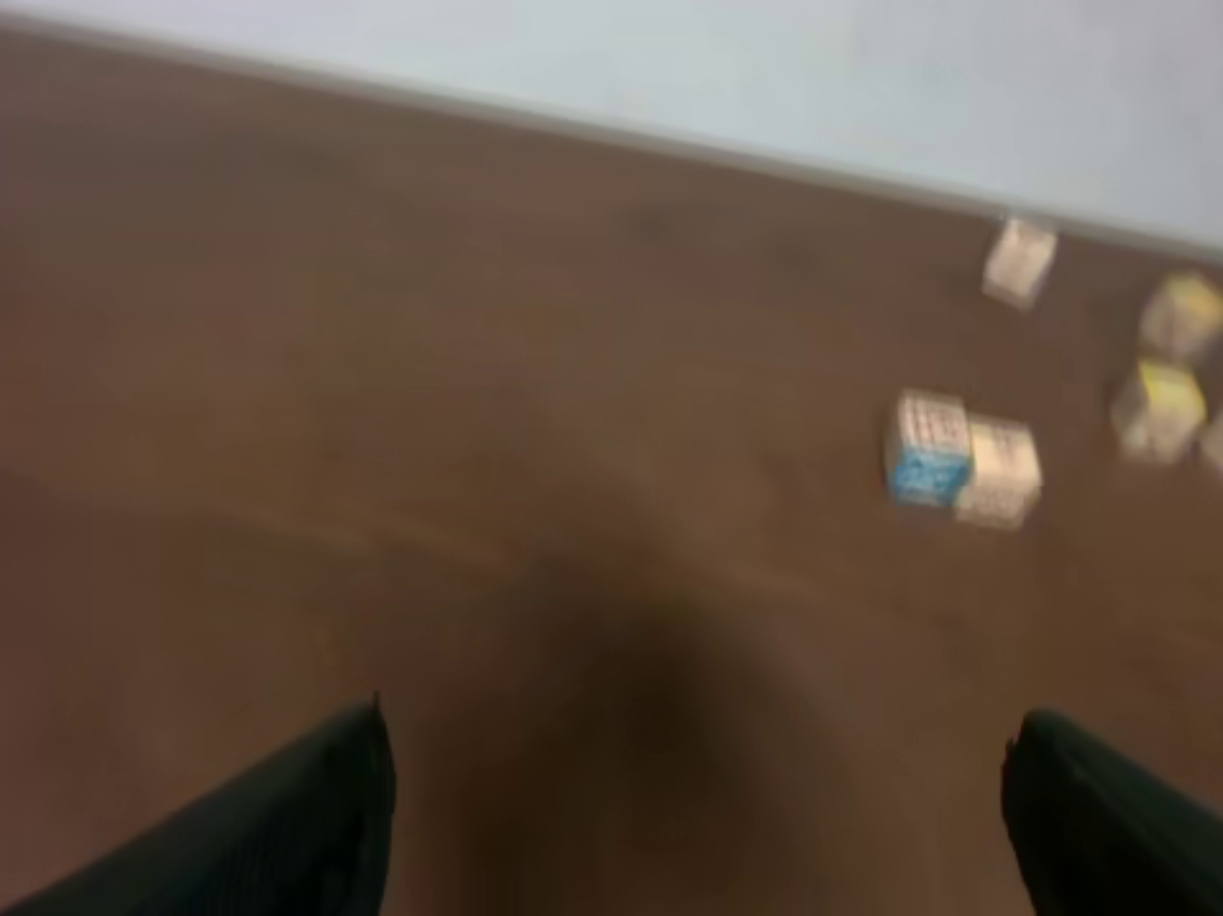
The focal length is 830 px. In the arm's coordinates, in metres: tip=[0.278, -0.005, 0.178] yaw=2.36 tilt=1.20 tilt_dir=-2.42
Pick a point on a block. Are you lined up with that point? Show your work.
Block: at (1160, 413)
Spot straight below the gripper: below the image
Offset right in the image ≈ 0.262 m
Offset up in the image ≈ 0.259 m
Image right, in the arm's axes = (cos(yaw), sin(yaw)) = (cos(2.36), sin(2.36)) = (-0.710, 0.704)
Image up, in the arm's axes = (-sin(yaw), cos(yaw)) = (-0.704, -0.710)
Move = offset right × image right + offset up × image up = 0.262 × (-0.710, 0.704) + 0.259 × (-0.704, -0.710) = (-0.368, 0.001) m
Target = tip + move = (0.278, -0.005) + (-0.368, 0.001) = (-0.090, -0.004) m
Distance to move = √((-0.368)² + 0.001²) = 0.368 m
Lined up (within 0.02 m)? 0.368 ≥ 0.02, so no
